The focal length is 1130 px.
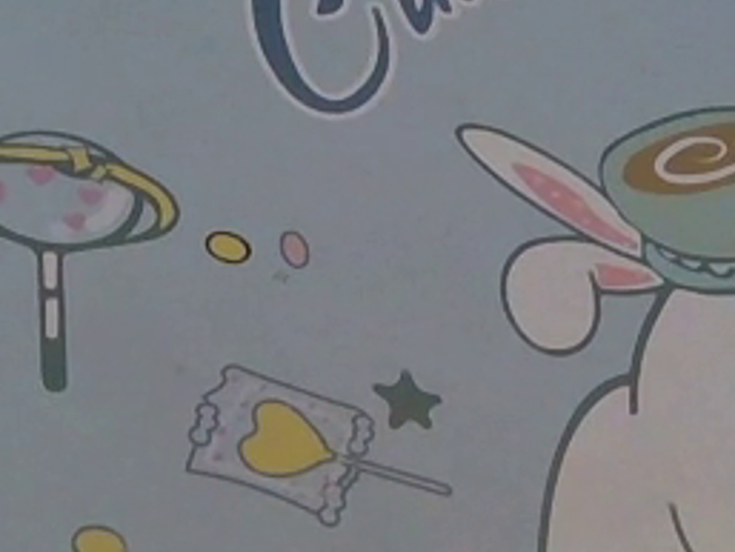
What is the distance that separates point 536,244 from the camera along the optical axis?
112 millimetres

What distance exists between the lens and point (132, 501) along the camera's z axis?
0.290ft

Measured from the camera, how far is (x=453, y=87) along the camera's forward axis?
0.392ft

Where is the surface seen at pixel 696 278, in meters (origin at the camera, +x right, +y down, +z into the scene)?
(0.034, 0.000, 0.116)

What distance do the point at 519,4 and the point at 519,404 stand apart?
0.048 meters

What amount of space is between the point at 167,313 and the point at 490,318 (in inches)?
1.19

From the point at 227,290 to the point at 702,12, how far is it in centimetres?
6.9

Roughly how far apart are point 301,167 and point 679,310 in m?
0.040

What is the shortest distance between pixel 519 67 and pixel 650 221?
2.2 centimetres

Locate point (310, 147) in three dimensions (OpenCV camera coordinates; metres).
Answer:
(-0.006, -0.012, 0.111)

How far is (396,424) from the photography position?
3.87 inches

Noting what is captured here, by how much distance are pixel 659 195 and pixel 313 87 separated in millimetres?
38

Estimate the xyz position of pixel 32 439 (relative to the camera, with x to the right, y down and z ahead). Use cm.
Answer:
(-2.7, 1.3, 8.9)

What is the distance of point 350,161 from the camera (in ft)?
0.364

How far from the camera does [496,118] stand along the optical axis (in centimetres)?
11.9

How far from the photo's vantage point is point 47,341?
0.307 ft

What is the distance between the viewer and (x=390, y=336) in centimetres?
10.2

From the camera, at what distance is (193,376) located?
3.75 inches
